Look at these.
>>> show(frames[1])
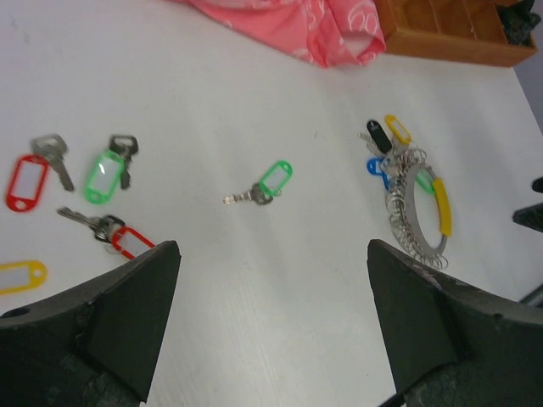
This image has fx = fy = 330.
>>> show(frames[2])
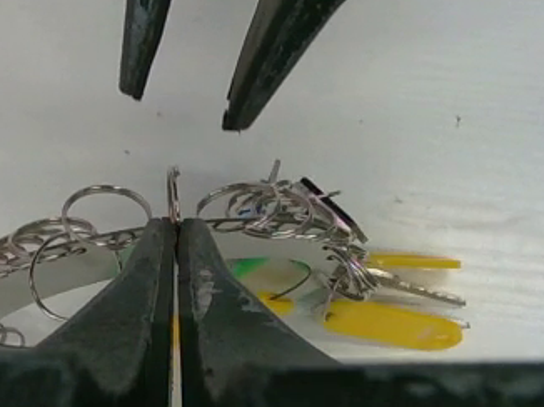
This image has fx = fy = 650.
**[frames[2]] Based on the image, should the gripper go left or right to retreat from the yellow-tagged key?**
left

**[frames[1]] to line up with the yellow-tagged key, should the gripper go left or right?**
left

